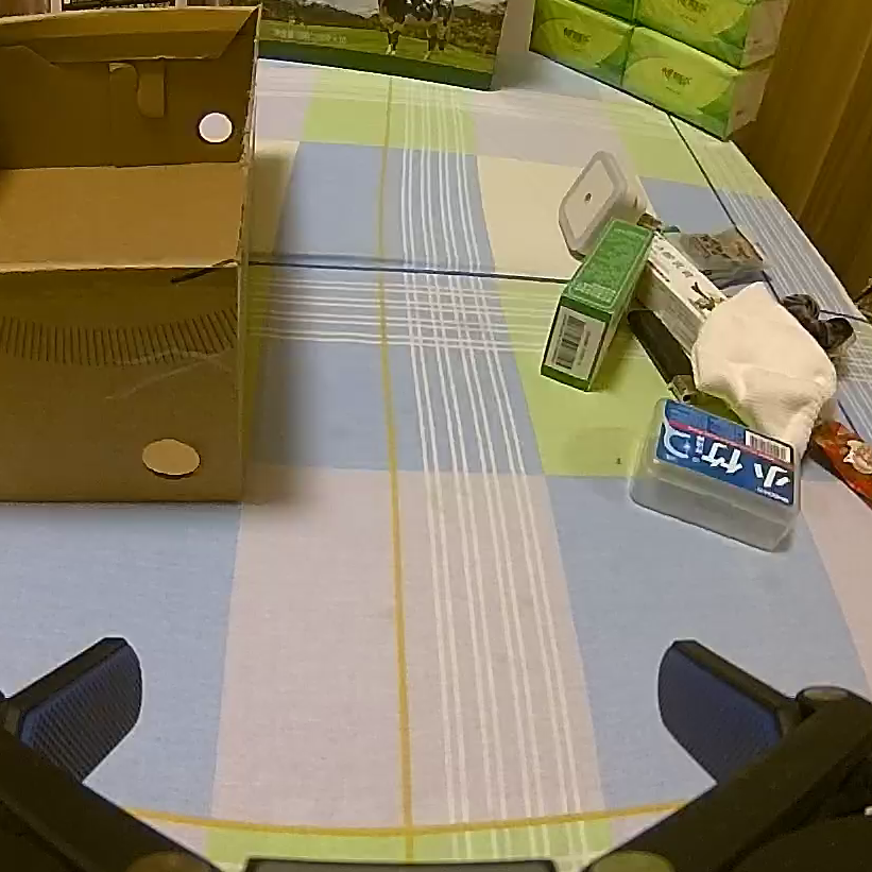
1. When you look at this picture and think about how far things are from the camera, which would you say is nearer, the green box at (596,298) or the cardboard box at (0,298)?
Between the green box at (596,298) and the cardboard box at (0,298), the one more in the foreground is the cardboard box.
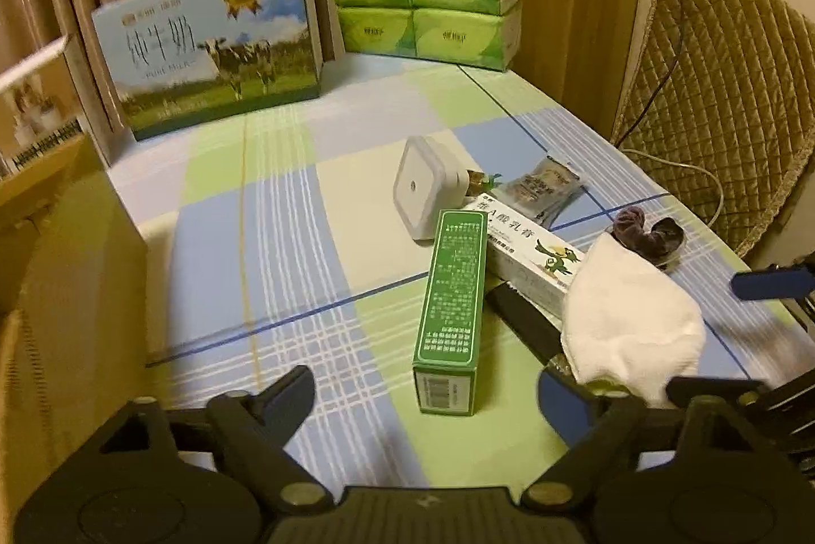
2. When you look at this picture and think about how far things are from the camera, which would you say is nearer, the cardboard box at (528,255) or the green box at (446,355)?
Between the cardboard box at (528,255) and the green box at (446,355), the one more in the foreground is the green box.
